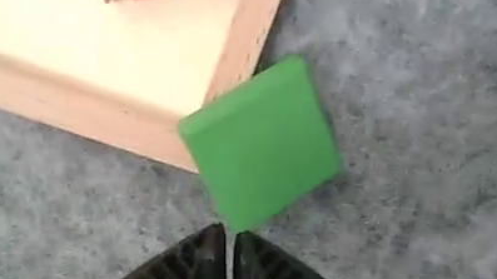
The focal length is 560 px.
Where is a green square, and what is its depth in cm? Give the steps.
Location: (261, 144)
Endpoints: (204, 182), (321, 112)
Size in the image = √((321 - 204)² + (182 - 112)²) = 136 px
Real size ≈ 3.6 cm
Depth = focal length · real size / size in the image = 560 · 3.6 / 136 = 14.8 cm
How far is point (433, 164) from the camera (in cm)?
16.5
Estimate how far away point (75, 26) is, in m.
0.144
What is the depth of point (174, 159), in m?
0.148
